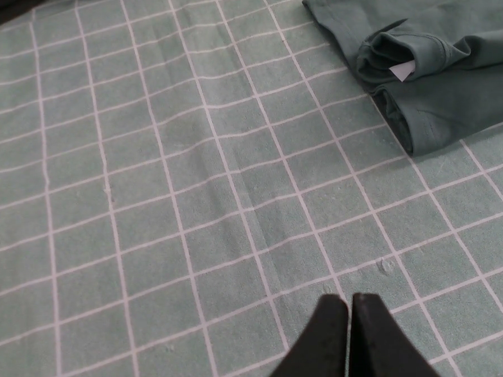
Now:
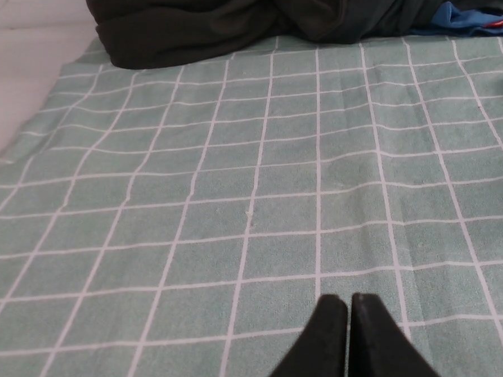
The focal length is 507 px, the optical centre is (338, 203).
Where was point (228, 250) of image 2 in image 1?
[100, 229]
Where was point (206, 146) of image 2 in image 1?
[43, 129]
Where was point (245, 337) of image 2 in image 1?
[137, 296]
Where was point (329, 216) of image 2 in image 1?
[177, 177]
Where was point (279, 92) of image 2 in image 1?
[96, 52]
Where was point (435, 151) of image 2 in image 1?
[253, 95]
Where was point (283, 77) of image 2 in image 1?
[95, 33]
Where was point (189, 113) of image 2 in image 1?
[12, 94]
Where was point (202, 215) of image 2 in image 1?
[65, 201]
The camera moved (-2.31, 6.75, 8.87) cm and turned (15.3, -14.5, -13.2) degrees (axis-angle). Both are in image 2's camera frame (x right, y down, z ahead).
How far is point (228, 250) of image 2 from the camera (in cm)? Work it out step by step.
Match in image 1: (100, 229)
Lens distortion: small
With the camera's turn undone = (100, 229) rotated by (-15.3, 14.5, 13.2) degrees = (222, 322)
Disparity in y = 322 - 250 = 72 px
Pixels from centre = 322 - 203 = 119 px
Depth = (focal length × move down - pixels from centre × move ahead) / disparity = (507 × 6.75 - 119 × 8.87) / 72 = (3422.25 - 1055.53) / 72 = 2366.72 / 72 = 32.9 cm
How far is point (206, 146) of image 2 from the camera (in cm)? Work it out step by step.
Match in image 1: (43, 129)
Lens distortion: small
With the camera's turn undone = (43, 129) rotated by (-15.3, 14.5, 13.2) degrees = (205, 221)
Disparity in y = 221 - 146 = 75 px
Pixels from centre = 221 - 203 = 18 px
Depth = (focal length × move down - pixels from centre × move ahead) / disparity = (507 × 6.75 - 18 × 8.87) / 75 = (3422.25 - 159.66) / 75 = 3262.59 / 75 = 43.5 cm
